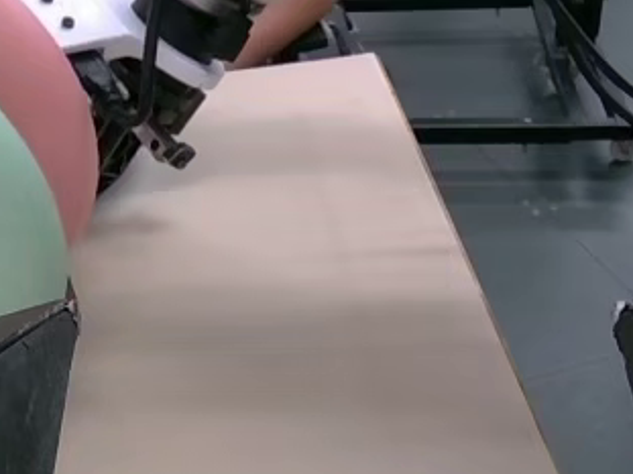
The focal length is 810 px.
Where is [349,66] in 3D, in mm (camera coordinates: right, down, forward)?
(23, -126, 604)

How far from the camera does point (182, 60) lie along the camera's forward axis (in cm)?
38.8

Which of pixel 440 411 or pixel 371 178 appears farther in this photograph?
pixel 371 178

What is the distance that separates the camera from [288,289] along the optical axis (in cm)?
37.7

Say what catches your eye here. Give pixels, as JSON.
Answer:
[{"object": "plates", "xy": [19, 78]}]

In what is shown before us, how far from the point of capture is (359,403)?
0.314 meters

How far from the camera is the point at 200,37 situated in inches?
15.44

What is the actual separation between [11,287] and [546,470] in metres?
0.192

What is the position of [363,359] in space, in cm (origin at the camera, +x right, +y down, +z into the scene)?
(1.9, 5.2, 33.5)

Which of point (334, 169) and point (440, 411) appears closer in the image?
point (440, 411)

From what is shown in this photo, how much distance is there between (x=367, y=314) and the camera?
359mm

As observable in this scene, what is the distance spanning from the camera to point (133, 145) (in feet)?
1.489

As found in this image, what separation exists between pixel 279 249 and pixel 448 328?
10.0 centimetres

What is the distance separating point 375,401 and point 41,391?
0.786 ft

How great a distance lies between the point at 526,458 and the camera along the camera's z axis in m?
0.288

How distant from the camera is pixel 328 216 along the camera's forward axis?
428 millimetres

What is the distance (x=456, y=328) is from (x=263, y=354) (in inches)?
3.32
